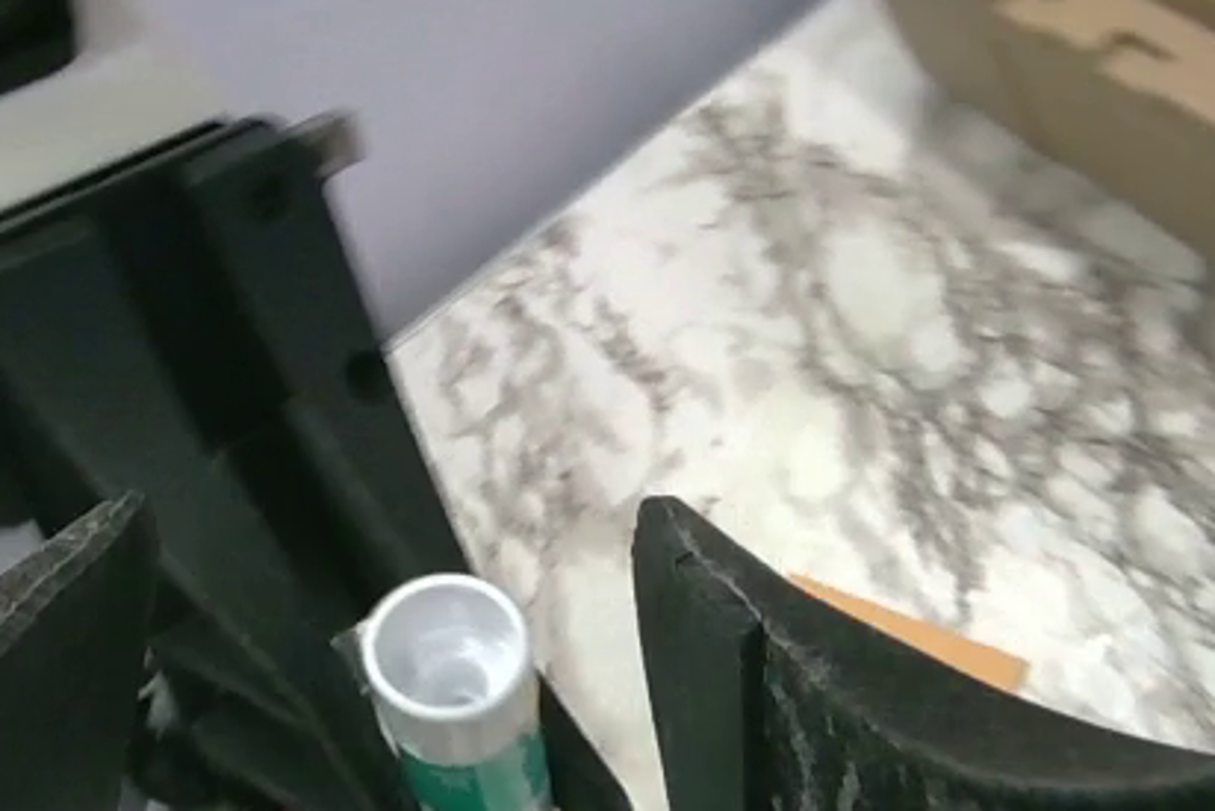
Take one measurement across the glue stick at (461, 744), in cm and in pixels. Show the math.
Actual span ≈ 1.9 cm
Edges: (400, 761), (542, 722)
Span in pixels = √((542 − 400)² + (761 − 722)²) = 147 px
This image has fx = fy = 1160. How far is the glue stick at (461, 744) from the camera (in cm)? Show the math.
Depth = focal length × actual span ÷ span in pixels = 1160 × 1.9 ÷ 147 = 15.0 cm
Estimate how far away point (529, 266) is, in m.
0.76
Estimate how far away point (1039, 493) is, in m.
0.49
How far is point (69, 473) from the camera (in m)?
0.17
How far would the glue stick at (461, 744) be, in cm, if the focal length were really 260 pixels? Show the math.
Depth = focal length × actual span ÷ span in pixels = 260 × 1.9 ÷ 147 = 3.4 cm
